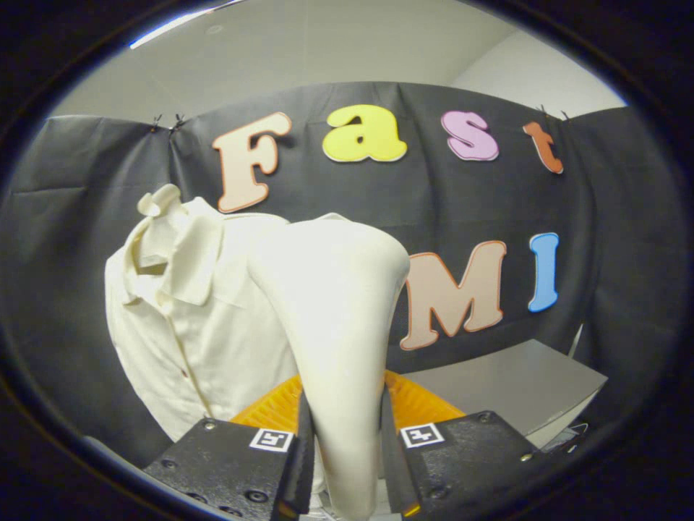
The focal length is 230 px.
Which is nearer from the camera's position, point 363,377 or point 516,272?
point 363,377

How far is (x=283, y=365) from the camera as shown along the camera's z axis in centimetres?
22.5

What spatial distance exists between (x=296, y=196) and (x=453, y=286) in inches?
18.75

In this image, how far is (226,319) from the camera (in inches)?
8.96

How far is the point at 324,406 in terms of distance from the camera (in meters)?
0.086

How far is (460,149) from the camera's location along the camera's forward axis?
0.523 meters

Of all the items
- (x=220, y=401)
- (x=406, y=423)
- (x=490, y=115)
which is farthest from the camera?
(x=490, y=115)

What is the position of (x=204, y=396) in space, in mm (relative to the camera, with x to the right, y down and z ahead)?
(-201, 216, 221)

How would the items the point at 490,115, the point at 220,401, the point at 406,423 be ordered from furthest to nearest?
1. the point at 490,115
2. the point at 220,401
3. the point at 406,423

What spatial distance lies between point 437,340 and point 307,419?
22.70 inches

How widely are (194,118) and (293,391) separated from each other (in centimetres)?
99.2

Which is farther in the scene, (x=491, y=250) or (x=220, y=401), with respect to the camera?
(x=491, y=250)

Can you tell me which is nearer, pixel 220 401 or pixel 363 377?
pixel 363 377

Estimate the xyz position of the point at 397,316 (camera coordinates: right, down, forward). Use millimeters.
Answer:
(126, 159, 554)

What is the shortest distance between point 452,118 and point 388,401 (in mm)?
767

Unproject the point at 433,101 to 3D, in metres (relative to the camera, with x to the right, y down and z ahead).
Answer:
(0.263, -0.564, 0.512)

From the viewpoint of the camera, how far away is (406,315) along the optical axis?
553 mm

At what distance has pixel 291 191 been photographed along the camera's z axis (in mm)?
559

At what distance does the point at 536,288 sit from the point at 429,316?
1.292 feet

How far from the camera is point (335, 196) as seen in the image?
0.553 m

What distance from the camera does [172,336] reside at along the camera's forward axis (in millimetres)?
224

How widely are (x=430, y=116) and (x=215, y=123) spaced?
69.3cm

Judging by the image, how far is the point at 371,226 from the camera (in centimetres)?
55.1
